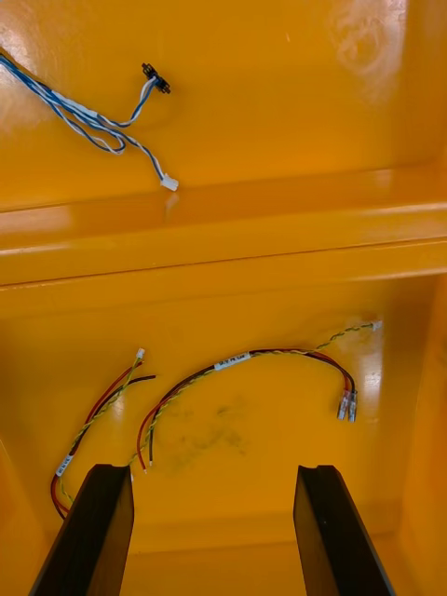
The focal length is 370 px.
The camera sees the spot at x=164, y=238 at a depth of 5.4 inches.
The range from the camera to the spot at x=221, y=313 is 8.7 inches.
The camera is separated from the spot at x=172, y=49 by 6.5 inches.
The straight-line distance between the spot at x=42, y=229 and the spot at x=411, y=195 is 6.0 inches.
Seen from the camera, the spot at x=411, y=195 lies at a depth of 5.7 inches.
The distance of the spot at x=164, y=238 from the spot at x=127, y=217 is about 1.2 inches.
